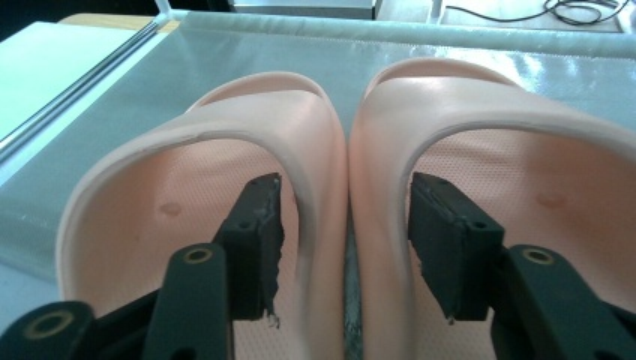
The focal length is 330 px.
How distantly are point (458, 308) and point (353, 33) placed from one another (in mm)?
249

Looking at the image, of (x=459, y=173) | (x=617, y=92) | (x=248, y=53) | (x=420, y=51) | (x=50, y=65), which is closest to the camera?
(x=459, y=173)

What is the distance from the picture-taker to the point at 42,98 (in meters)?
0.273

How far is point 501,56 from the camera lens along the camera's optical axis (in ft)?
0.756

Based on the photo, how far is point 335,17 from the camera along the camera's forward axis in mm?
305

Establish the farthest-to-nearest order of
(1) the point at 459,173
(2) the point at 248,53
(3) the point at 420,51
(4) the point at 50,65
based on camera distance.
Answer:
(4) the point at 50,65, (2) the point at 248,53, (3) the point at 420,51, (1) the point at 459,173

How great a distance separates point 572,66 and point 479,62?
0.056 meters

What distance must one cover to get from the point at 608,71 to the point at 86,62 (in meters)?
0.414

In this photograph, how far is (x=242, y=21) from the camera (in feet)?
1.005

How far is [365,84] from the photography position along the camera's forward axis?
0.228 m

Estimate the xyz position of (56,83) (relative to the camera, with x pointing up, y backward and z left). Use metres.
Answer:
(0.086, -0.286, 0.231)

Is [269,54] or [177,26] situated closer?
[269,54]

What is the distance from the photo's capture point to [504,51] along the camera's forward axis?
0.232m

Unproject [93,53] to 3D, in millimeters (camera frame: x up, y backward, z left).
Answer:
(122, -310, 214)

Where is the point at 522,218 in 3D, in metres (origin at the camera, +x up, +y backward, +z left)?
(-0.017, -0.144, -0.092)

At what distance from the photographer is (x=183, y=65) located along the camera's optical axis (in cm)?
27.4

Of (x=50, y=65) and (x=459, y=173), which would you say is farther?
(x=50, y=65)

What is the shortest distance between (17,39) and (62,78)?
0.131 m

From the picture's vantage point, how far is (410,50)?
248 mm

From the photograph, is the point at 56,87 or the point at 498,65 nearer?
the point at 498,65

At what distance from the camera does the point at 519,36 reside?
9.30 inches

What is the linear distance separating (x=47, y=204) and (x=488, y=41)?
0.318 meters

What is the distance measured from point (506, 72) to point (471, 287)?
20.2cm
